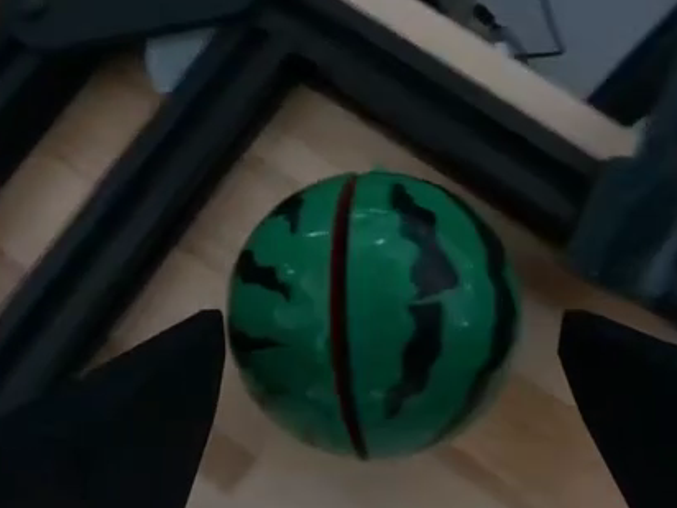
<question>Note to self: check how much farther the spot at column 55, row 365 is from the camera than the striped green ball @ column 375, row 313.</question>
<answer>About 0.042 metres.</answer>
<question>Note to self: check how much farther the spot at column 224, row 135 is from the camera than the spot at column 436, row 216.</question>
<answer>About 0.041 metres.</answer>
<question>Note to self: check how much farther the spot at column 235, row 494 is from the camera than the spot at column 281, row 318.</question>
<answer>About 0.050 metres.</answer>
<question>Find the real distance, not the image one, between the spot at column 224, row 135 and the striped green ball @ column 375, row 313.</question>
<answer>I'd say 0.075 metres.</answer>
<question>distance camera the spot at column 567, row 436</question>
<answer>0.146 metres, roughly.</answer>
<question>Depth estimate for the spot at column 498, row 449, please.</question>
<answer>It's about 0.147 metres away.</answer>
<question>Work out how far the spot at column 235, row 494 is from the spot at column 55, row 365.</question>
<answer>Roughly 0.061 metres in a straight line.</answer>
